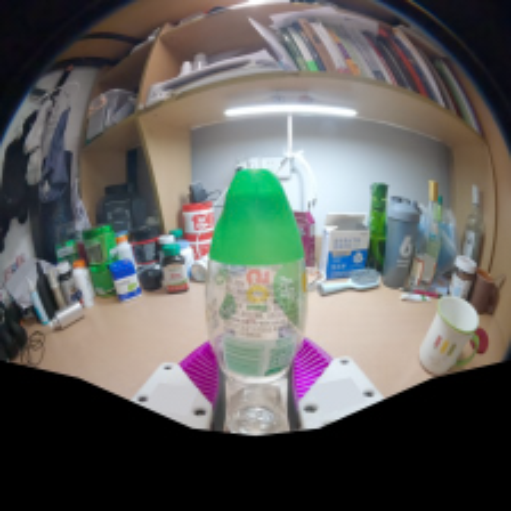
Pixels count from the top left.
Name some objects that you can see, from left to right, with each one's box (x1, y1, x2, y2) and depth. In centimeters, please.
- blue and white container: [110, 260, 141, 301], 37.0 cm
- blue and white box: [319, 212, 370, 281], 45.6 cm
- green glass bottle: [367, 182, 388, 271], 42.8 cm
- gray shaker bottle: [383, 196, 420, 287], 34.6 cm

